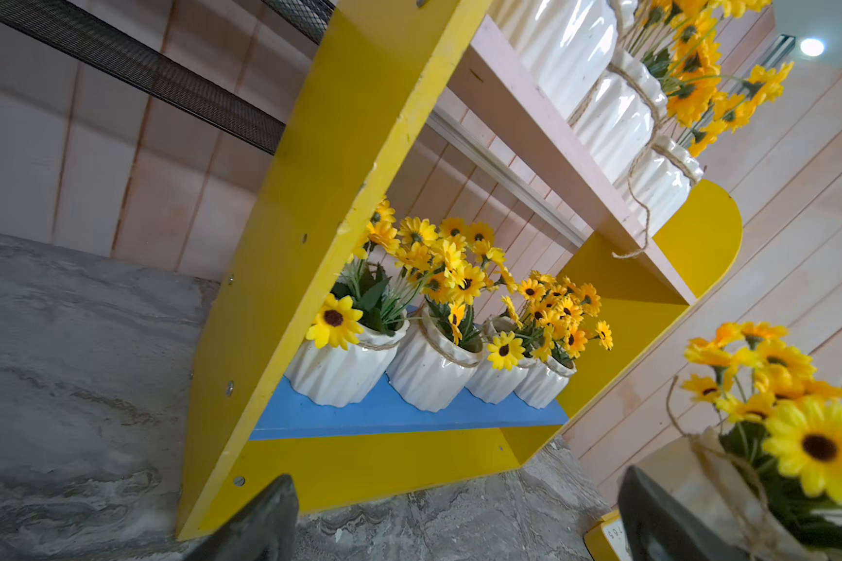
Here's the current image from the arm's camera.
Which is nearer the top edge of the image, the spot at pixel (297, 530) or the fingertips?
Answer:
the fingertips
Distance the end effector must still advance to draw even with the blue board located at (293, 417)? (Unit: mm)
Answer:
about 123 mm
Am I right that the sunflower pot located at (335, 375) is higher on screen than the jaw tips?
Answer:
yes
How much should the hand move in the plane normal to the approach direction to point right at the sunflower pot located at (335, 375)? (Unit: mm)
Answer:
98 mm left, 80 mm down
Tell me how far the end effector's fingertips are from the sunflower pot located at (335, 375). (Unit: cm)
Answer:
about 19 cm
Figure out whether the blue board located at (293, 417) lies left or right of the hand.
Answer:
left
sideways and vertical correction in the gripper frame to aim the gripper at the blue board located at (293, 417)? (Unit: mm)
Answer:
127 mm left, 102 mm down
